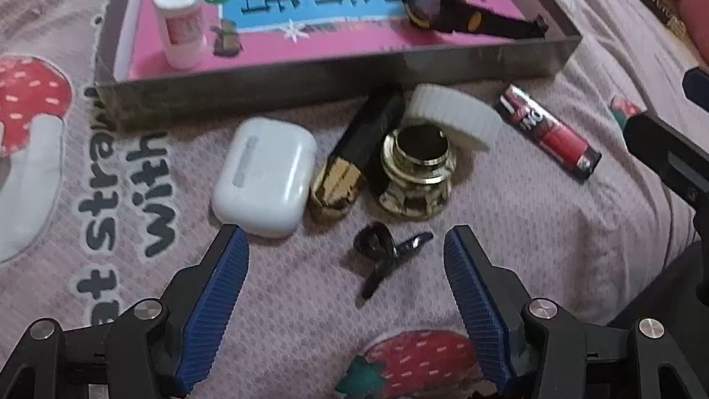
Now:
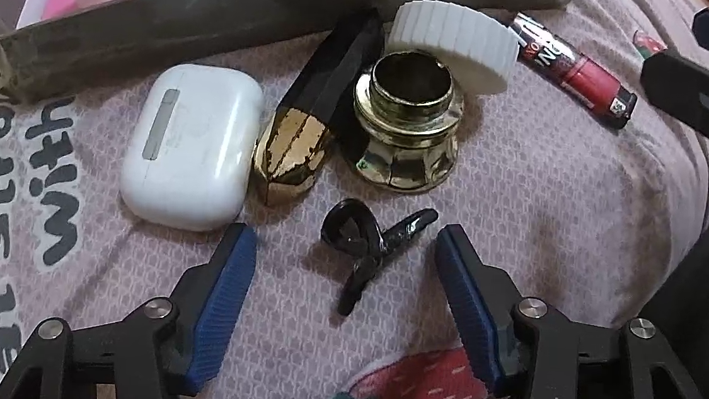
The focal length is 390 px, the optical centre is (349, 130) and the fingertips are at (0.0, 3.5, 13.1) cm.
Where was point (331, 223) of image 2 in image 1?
[361, 236]
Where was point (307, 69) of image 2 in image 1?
[349, 130]
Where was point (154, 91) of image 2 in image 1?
[237, 137]
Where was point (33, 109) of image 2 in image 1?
[130, 138]
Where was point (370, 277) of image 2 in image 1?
[385, 275]
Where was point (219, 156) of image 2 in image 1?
[286, 187]
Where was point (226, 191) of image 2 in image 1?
[291, 212]
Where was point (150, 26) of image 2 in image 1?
[234, 88]
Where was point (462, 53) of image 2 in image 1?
[457, 127]
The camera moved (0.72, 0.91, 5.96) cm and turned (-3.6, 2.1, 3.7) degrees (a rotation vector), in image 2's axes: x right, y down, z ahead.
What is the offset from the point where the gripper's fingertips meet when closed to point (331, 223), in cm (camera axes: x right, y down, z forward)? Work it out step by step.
In image 1: (361, 236)
Lens distortion: small
With the camera's turn undone = (361, 236) rotated by (3.6, -2.1, -3.7) degrees = (353, 210)
Parallax in x = 353 - 331 = 22 px
Pixels from centre = 353 - 349 = 4 px
Depth = (focal length × move right - pixels from centre × move ahead) / parallax = (390 × 0.72 - 4 × 5.96) / 22 = (280.8 - 23.84) / 22 = 256.96 / 22 = 11.7 cm
Right of the camera = (x - centre x) × depth / focal length = (331 - 349) × 11.7 / 390 = -0.5 cm
Down from the camera = (y - centre y) × depth / focal length = (223 - 130) × 11.7 / 390 = 2.8 cm
From the fingertips = (right, down, depth) - fingertips = (-0.5, 2.8, 11.7) - (0.0, 3.5, 13.1) = (-0.5, -0.7, -1.4) cm
Between the fingers? yes
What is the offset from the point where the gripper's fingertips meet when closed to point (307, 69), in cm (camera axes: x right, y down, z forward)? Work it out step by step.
In image 1: (349, 130)
Lens distortion: small
With the camera's turn undone = (349, 130) rotated by (3.6, -2.1, -3.7) degrees = (334, 106)
Parallax in y = 106 - 69 = 37 px
Pixels from centre = 106 - 130 = -24 px
Depth = (focal length × move down - pixels from centre × move ahead) / parallax = (390 × 0.91 - (-24) × 5.96) / 37 = (354.9 - (-143.04)) / 37 = 497.94 / 37 = 13.5 cm
Right of the camera = (x - centre x) × depth / focal length = (307 - 349) × 13.5 / 390 = -1.5 cm
Down from the camera = (y - centre y) × depth / focal length = (69 - 130) × 13.5 / 390 = -2.1 cm
From the fingertips = (right, down, depth) - fingertips = (-1.5, -2.1, 13.5) - (0.0, 3.5, 13.1) = (-1.5, -5.6, 0.4) cm
Between the fingers? no
